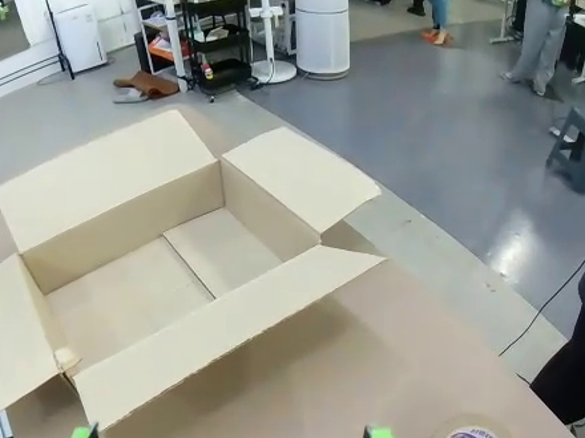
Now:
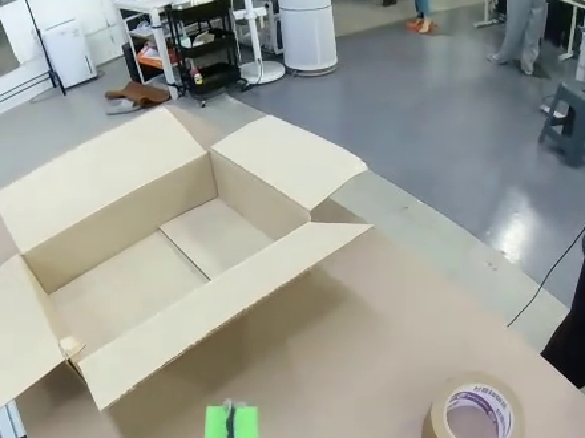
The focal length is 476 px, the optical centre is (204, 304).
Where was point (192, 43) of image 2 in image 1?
[205, 37]
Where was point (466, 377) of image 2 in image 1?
[464, 419]
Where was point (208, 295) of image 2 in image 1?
[212, 316]
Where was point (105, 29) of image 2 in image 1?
[118, 16]
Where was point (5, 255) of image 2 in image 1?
[3, 253]
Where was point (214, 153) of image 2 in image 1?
[225, 162]
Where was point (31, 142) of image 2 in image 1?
[35, 125]
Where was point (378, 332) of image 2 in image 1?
[379, 362]
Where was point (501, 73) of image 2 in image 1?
[514, 92]
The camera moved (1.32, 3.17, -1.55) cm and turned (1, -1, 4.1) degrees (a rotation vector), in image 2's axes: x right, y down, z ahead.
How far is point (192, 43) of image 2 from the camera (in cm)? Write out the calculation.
In image 1: (205, 37)
Lens distortion: too large to triangulate
Depth ~ 277.0 cm
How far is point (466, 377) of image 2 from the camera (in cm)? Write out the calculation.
In image 1: (464, 419)
Lens distortion: too large to triangulate
Depth ~ 46.5 cm
